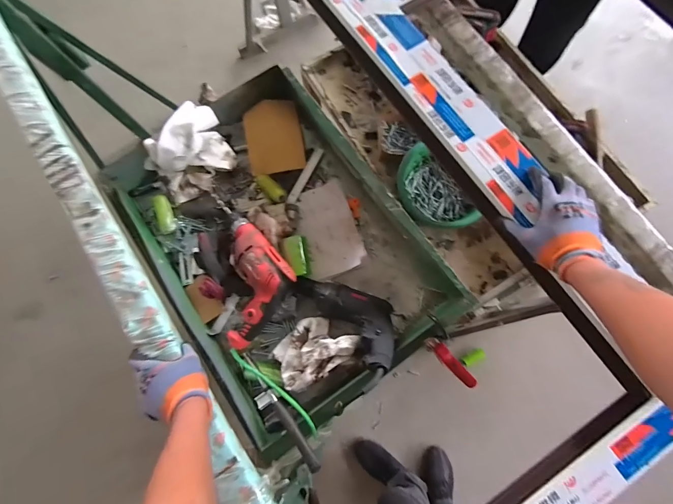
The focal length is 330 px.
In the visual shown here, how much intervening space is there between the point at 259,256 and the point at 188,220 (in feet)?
0.79

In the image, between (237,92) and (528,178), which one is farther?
(237,92)

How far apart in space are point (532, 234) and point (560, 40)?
1058mm

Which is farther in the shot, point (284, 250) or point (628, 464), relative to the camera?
point (284, 250)

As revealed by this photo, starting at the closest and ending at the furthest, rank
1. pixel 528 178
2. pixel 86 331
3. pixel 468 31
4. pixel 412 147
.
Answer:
pixel 528 178 → pixel 468 31 → pixel 412 147 → pixel 86 331

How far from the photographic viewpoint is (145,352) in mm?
548

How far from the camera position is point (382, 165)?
87.1cm

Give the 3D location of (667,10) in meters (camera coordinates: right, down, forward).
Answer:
(0.681, -0.498, 0.672)

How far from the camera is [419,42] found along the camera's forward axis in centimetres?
60.8

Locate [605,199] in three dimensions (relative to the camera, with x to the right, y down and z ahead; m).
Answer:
(0.492, -0.095, 0.598)

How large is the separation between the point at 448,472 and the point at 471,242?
0.92m

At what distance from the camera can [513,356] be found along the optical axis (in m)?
1.25

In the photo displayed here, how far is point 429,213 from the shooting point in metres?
0.81

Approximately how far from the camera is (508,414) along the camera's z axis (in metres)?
1.23

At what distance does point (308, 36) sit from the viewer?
5.029 feet

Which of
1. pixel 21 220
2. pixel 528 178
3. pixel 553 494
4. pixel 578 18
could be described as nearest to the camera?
pixel 553 494

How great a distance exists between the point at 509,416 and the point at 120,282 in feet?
4.39

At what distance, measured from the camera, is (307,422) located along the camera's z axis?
56.6cm

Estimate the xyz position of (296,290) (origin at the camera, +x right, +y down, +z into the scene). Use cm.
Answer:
(-9.0, 8.7, 73.7)

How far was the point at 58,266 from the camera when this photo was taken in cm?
165.5

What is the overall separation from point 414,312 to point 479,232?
29.8cm

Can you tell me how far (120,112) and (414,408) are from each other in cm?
170.3

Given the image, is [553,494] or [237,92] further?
[237,92]
